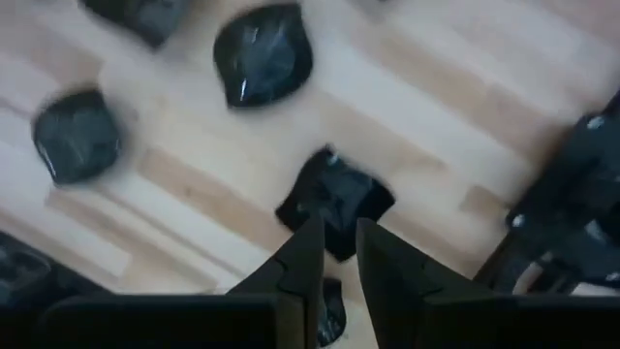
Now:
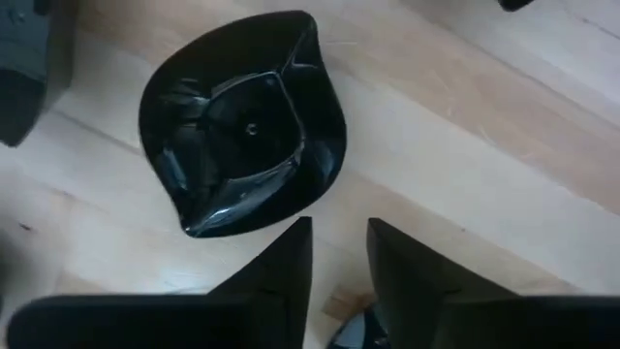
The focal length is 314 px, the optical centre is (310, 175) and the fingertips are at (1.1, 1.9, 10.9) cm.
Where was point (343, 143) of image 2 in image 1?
[311, 66]
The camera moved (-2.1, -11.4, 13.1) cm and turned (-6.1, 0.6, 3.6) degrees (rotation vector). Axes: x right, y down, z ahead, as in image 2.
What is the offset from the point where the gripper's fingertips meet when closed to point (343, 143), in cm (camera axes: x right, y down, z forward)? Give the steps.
In image 1: (311, 66)
Lens distortion: small
With the camera's turn undone = (311, 66) rotated by (6.1, -0.6, -3.6) degrees = (299, 27)
Parallax in y = 27 − 143 = -116 px
Pixels from centre = 27 − 175 = -148 px
Depth = (focal length × move down − pixels from centre × move ahead) ÷ parallax = (314 × (-11.4) − (-148) × 13.1) ÷ (-116) = (-3579.6 − (-1938.8)) ÷ (-116) = -1640.8 ÷ (-116) = 14.1 cm
Right of the camera = (x − centre x) × depth ÷ focal length = (343 − 310) × 14.1 ÷ 314 = 1.5 cm
Down from the camera = (y − centre y) × depth ÷ focal length = (143 − 175) × 14.1 ÷ 314 = -1.4 cm
From the fingertips = (right, down, depth) − fingertips = (1.5, -1.4, 14.1) − (1.1, 1.9, 10.9) = (0.4, -3.3, 3.2) cm
Would closing now pinch that exact spot? no
